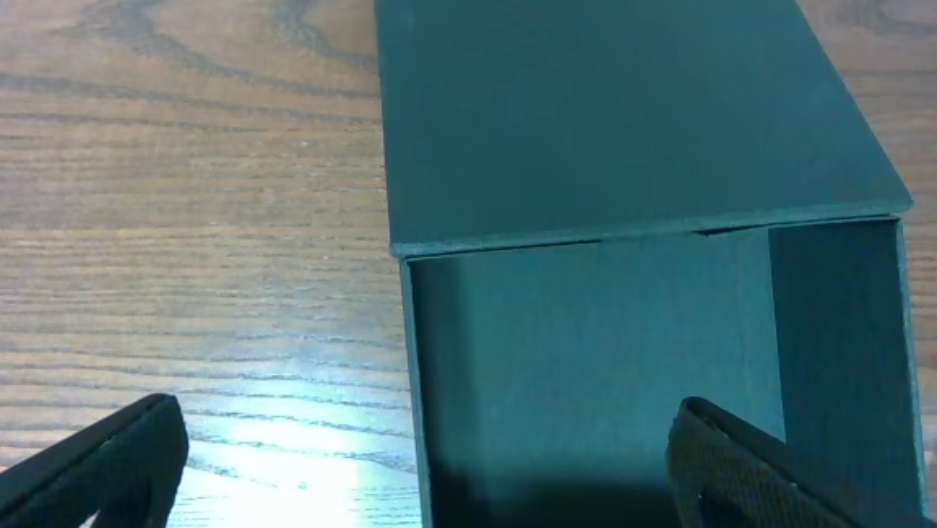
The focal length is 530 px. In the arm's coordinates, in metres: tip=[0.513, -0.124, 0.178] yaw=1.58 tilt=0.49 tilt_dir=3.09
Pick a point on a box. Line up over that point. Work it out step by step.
Box: pixel (650, 195)
Spot straight below the gripper: (408, 331)
Error right in the picture: about 0.093 m
Error up in the picture: about 0.054 m
Picture right, in the arm's axes = (cos(yaw), sin(yaw)) = (cos(1.58), sin(1.58)) = (-0.009, 1.000)
Picture up, in the arm's axes = (-sin(yaw), cos(yaw)) = (-1.000, -0.009)
Move = error right * picture right + error up * picture up = 0.093 * (-0.009, 1.000) + 0.054 * (-1.000, -0.009) = (-0.055, 0.093) m
Goal = tip + move = (0.513, -0.124) + (-0.055, 0.093) = (0.458, -0.031) m
Length of the move = sqrt((-0.055)^2 + 0.093^2) = 0.108 m
Lined up to begin with (within 0.02 m)? 0.108 >= 0.02, so no
